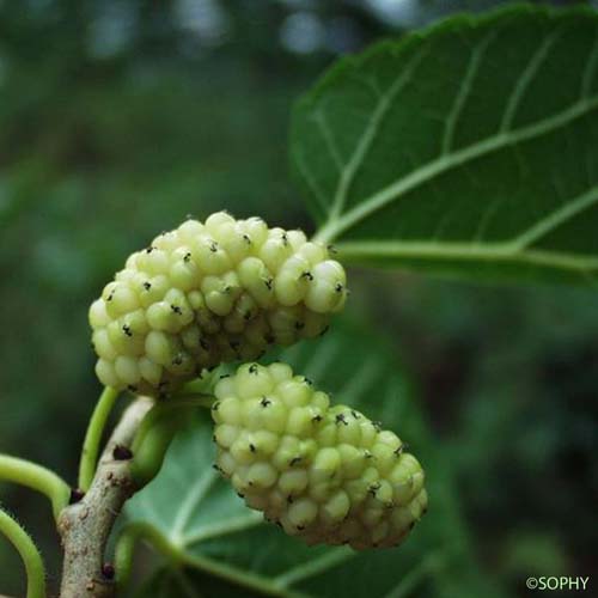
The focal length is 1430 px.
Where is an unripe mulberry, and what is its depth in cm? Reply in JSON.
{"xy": [212, 300], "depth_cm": 11.7}
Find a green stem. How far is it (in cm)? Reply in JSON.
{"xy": [95, 437], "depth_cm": 12.4}
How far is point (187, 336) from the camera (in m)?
0.117
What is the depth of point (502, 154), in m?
0.163
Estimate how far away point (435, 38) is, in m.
0.155
